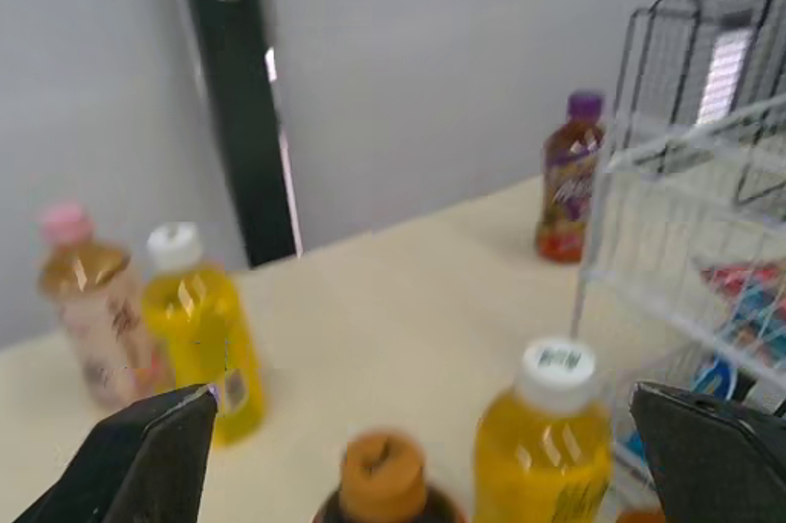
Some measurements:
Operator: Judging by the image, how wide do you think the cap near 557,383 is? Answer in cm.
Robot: ~2.8 cm.
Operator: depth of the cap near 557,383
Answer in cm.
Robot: ~22.9 cm.
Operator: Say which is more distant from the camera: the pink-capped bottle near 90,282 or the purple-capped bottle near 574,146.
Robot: The purple-capped bottle.
